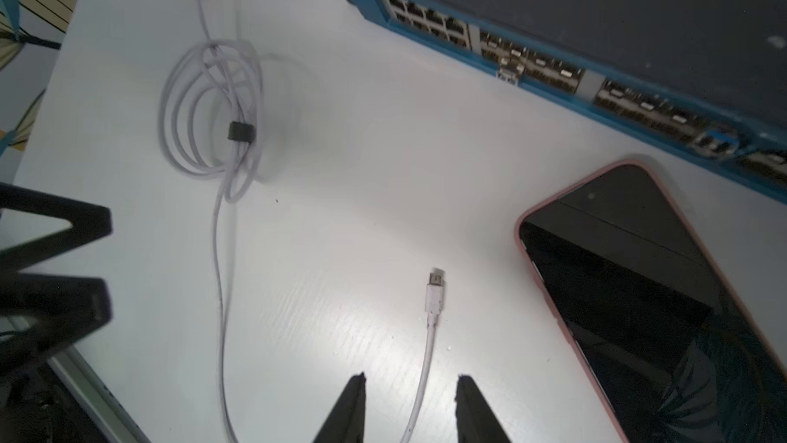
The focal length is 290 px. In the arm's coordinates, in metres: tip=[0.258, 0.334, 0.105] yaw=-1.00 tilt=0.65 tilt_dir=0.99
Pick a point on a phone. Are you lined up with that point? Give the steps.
Phone: pixel (715, 420)
Going straight down, the gripper lands at: (455, 329)
Gap right in the image: about 0.123 m
Gap up in the image: about -0.029 m
Image right, in the arm's axes = (cos(yaw), sin(yaw)) = (cos(-1.00), sin(-1.00)) = (0.540, -0.841)
Image up, in the arm's axes = (-sin(yaw), cos(yaw)) = (0.841, 0.540)
Move = gap right * image right + gap up * image up = 0.123 * (0.540, -0.841) + (-0.029) * (0.841, 0.540) = (0.042, -0.119) m
Goal = tip + move = (0.258, 0.334) + (0.042, -0.119) = (0.300, 0.215) m
Distance to move = sqrt(0.042^2 + (-0.119)^2) = 0.126 m
Lined up (within 0.02 m)? 0.126 >= 0.02, so no
